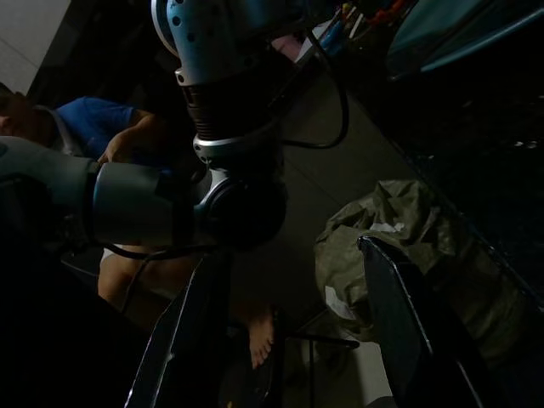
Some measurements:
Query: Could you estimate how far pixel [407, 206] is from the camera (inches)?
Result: 35.3 inches
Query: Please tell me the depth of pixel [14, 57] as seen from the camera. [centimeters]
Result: 124.4 centimeters
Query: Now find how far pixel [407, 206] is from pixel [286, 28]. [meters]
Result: 0.759 meters
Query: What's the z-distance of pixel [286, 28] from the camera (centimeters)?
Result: 23.5 centimeters
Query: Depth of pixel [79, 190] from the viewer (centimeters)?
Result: 25.4 centimeters
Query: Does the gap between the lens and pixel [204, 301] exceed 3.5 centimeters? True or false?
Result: True
